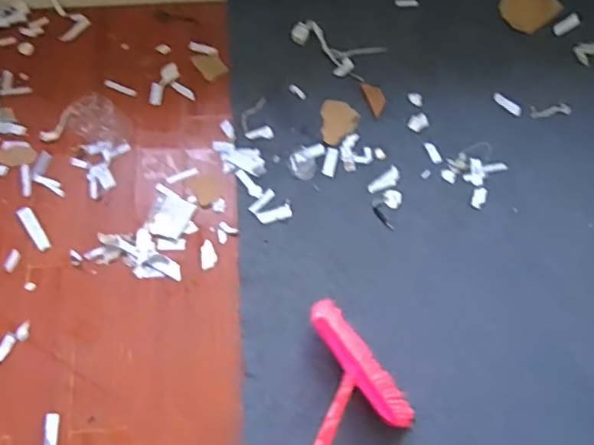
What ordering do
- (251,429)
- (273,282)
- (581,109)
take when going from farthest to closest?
1. (581,109)
2. (273,282)
3. (251,429)

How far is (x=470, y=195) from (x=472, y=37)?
52.2 cm

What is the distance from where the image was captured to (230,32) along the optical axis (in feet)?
5.68

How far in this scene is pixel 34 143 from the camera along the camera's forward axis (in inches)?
63.16

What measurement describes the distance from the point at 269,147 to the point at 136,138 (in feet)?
1.19

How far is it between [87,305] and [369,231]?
727 millimetres

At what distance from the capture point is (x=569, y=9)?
1.77 meters

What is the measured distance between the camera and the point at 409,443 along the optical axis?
136.3 centimetres

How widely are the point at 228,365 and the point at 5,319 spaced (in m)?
0.56

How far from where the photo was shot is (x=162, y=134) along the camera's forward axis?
163.3 centimetres

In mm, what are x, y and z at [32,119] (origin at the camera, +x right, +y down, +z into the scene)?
(-736, -286, 1648)

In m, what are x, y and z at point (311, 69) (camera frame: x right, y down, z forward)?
(0.043, -0.440, 1.698)

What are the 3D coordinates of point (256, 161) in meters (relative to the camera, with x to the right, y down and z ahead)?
(-0.110, -0.163, 1.586)

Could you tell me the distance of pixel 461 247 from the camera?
59.01 inches

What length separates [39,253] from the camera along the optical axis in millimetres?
1495

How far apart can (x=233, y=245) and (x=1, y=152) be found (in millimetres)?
686

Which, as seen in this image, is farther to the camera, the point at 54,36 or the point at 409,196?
the point at 54,36

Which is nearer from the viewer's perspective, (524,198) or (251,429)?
(251,429)

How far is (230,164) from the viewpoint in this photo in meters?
1.59

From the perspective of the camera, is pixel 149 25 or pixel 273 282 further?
pixel 149 25

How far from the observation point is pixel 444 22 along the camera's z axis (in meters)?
1.78

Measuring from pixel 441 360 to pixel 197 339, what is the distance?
582 mm

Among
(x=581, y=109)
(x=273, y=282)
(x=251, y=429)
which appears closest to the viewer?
(x=251, y=429)
